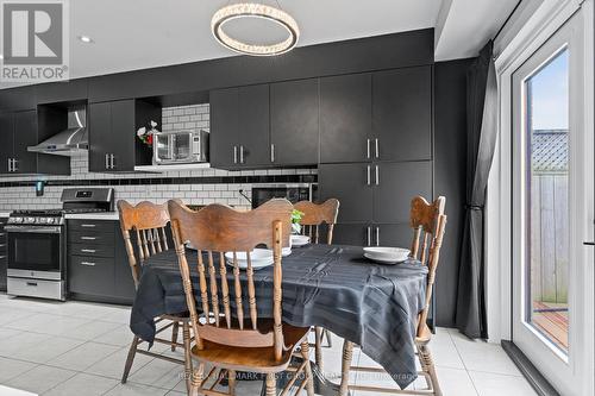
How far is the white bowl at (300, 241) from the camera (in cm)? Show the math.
Edges: (291, 241), (310, 240)
Physical size ≈ 12.0 cm
Size in pixels = sqrt((310 - 291)^2 + (241 - 240)^2) = 19 px
Focal length ≈ 340 px
Distance from the camera = focal length * physical size / size in pixels = 340 * 12.0 / 19 = 214.7 cm
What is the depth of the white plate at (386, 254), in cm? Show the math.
Edges: (363, 254), (409, 256)
Physical size ≈ 22.1 cm
Size in pixels = sqrt((409 - 363)^2 + (256 - 254)^2) = 46 px
Distance from the camera = focal length * physical size / size in pixels = 340 * 22.1 / 46 = 163.3 cm
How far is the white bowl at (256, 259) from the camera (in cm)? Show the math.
Edges: (226, 263), (273, 256)
Physical size ≈ 21.7 cm
Size in pixels = sqrt((273 - 226)^2 + (263 - 256)^2) = 48 px
Distance from the camera = focal length * physical size / size in pixels = 340 * 21.7 / 48 = 153.7 cm
